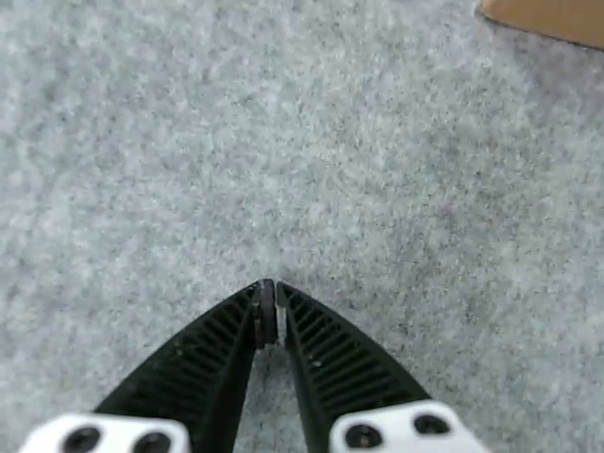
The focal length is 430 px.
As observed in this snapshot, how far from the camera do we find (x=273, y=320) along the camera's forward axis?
0.385ft

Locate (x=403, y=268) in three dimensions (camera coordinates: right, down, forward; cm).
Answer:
(3.6, 1.5, 13.6)

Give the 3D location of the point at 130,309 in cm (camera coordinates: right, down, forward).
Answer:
(-4.7, 2.6, 12.7)

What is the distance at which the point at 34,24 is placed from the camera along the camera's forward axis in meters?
0.134

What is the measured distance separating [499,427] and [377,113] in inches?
4.15

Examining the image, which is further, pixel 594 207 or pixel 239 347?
pixel 594 207

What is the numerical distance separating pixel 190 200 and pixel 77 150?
37mm

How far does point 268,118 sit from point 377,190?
0.042m

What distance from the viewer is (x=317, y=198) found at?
13.5cm

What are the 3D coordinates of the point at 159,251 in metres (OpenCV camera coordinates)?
(-0.040, 0.010, 0.130)

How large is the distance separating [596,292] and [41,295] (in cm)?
17.2

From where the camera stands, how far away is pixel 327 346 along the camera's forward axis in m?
0.096

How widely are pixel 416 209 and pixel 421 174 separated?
12mm

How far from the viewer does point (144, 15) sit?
137 millimetres

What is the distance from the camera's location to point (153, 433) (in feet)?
0.229

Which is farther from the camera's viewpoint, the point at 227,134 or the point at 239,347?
the point at 227,134

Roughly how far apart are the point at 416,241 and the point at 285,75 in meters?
0.067

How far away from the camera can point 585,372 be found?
0.137 metres

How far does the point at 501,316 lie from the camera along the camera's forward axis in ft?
0.449

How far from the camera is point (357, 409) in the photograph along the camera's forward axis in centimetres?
7.9
